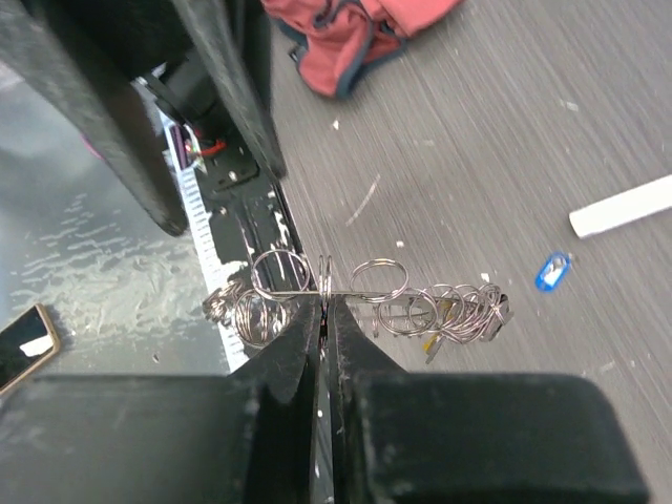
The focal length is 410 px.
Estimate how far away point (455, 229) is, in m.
0.497
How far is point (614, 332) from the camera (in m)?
0.439
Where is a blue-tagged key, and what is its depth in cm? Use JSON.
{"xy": [551, 273], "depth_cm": 46.3}
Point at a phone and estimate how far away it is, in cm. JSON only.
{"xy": [28, 341], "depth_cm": 56.5}
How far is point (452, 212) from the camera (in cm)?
50.2
